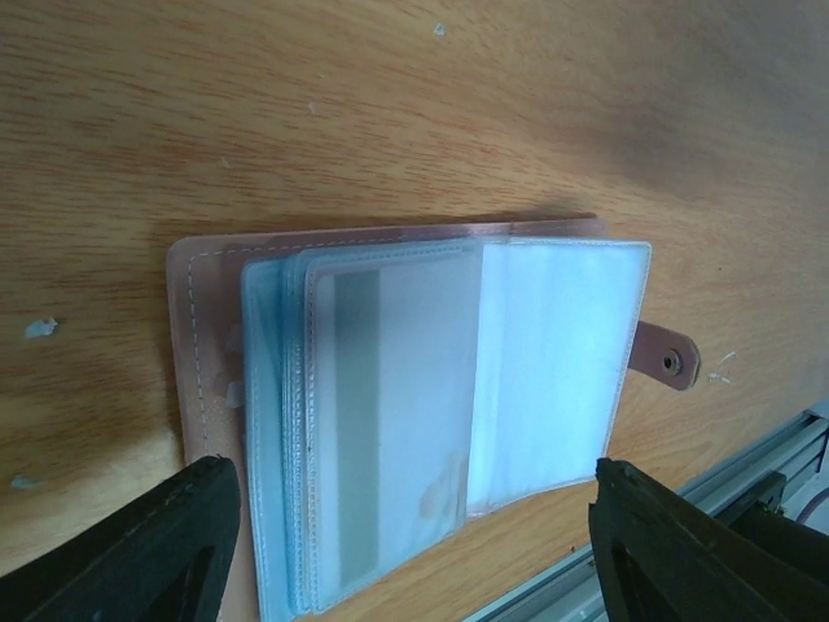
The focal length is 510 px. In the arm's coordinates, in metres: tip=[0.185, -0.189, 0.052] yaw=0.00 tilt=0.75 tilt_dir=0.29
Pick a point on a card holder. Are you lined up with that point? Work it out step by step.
Card holder: pixel (438, 379)
Where the gripper would land if it went straight down: (322, 425)
Gap right in the image ≈ 0.038 m
Gap up in the image ≈ 0.001 m
Image right, in the arm's axes = (cos(yaw), sin(yaw)) = (cos(0.00), sin(0.00)) = (1.000, 0.000)
Image up, in the arm's axes = (-sin(yaw), cos(yaw)) = (0.000, 1.000)
Move = gap right · image right + gap up · image up = 0.038 · (1.000, 0.000) + 0.001 · (0.000, 1.000) = (0.038, 0.001) m
Target = tip + move = (0.185, -0.189) + (0.038, 0.001) = (0.223, -0.188) m
Distance to move = √(0.038² + 0.001²) = 0.038 m
Lined up (within 0.02 m)? 0.038 ≥ 0.02, so no
